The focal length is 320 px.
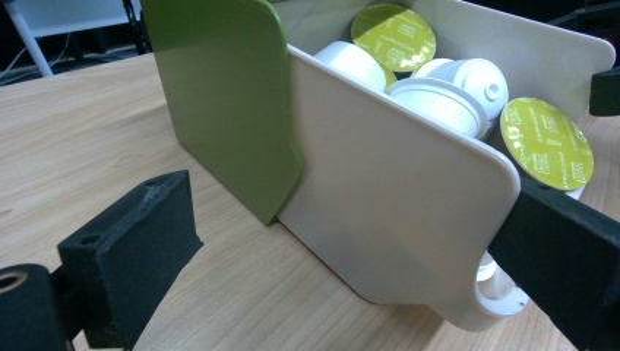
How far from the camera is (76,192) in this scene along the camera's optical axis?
0.215 meters

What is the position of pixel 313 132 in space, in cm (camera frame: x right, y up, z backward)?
(0.1, 1.8, -12.8)

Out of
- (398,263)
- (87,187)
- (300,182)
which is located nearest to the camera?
(398,263)

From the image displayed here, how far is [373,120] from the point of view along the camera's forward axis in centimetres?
8.8

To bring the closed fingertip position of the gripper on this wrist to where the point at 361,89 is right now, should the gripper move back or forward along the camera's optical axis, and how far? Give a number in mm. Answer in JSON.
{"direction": "back", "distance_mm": 28}

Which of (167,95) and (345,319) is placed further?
(167,95)

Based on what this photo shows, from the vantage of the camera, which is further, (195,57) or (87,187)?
(87,187)

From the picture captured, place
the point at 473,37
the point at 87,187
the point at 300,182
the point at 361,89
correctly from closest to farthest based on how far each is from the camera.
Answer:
1. the point at 361,89
2. the point at 300,182
3. the point at 473,37
4. the point at 87,187

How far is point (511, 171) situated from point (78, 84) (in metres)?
0.395

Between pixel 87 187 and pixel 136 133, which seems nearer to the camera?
pixel 87 187

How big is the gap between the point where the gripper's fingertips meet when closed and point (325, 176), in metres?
0.017

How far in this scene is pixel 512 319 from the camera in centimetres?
16.3

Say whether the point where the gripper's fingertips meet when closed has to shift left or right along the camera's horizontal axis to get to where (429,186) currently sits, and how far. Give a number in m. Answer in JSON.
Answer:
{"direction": "right", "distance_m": 0.022}

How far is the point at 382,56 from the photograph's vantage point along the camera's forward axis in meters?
0.190

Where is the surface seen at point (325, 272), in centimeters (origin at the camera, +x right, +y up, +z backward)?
(0.9, -5.4, -17.8)

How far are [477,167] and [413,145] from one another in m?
0.016

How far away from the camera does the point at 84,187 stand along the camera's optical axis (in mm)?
218

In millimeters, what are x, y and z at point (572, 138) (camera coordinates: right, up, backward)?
(134, 19, -160)

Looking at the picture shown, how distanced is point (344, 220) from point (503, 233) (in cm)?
6.7

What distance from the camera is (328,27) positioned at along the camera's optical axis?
19.8cm

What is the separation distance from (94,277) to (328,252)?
0.122 meters

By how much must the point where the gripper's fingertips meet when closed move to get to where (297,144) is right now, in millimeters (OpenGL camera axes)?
(-15, 21, -27)

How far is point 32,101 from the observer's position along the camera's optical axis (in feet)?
0.974

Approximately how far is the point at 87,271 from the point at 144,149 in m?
0.214

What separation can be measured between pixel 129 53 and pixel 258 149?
2015 mm

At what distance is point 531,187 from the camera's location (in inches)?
2.78

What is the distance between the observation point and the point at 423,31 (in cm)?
19.9
